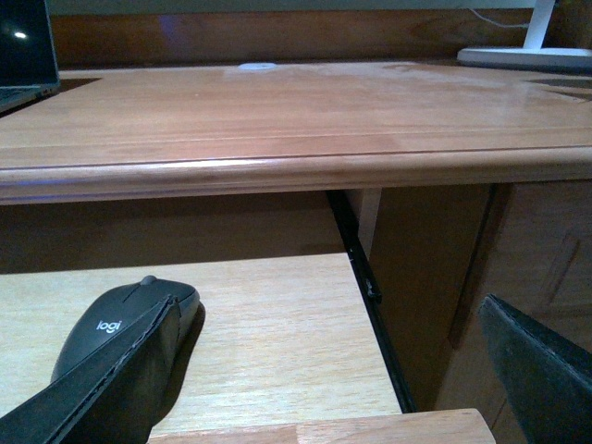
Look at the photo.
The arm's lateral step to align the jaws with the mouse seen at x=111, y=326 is 9.6 cm left.
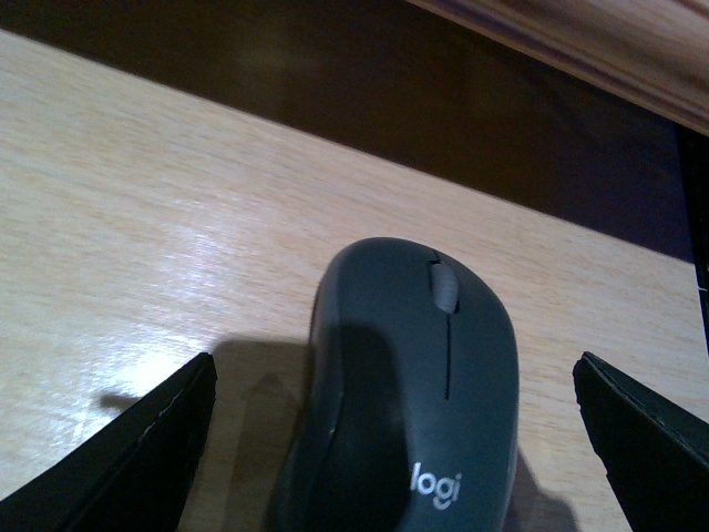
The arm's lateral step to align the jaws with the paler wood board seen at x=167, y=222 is 6.2 cm left.
